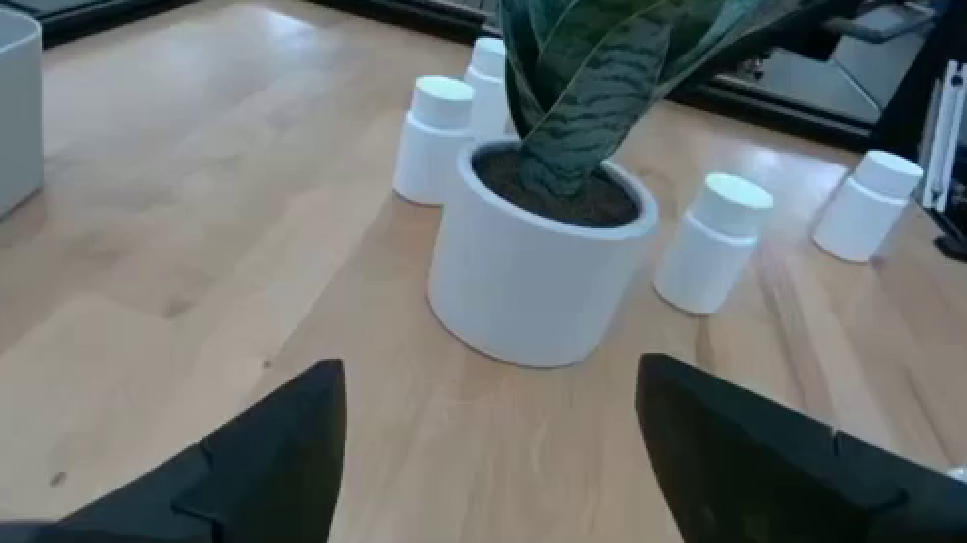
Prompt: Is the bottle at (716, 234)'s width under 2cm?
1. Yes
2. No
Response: 2.

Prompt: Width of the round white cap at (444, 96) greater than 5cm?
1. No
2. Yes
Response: 1.

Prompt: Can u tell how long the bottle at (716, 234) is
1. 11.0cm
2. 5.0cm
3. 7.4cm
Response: 3.

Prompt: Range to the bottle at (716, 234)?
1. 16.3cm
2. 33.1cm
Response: 2.

